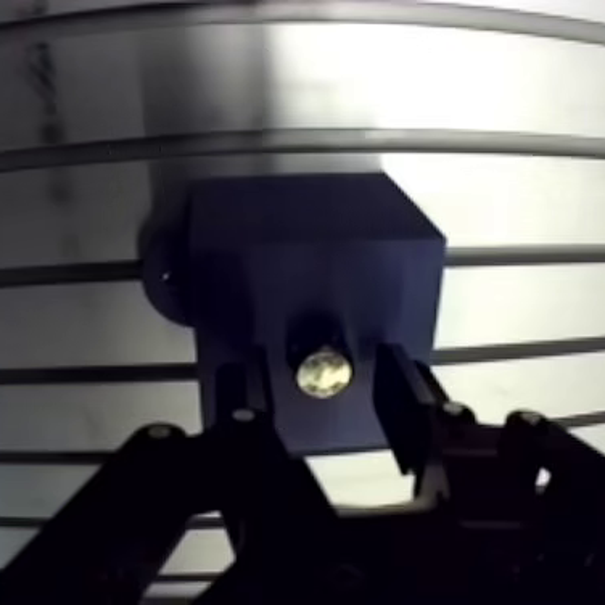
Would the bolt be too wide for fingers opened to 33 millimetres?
no
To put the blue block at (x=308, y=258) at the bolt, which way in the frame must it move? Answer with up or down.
down
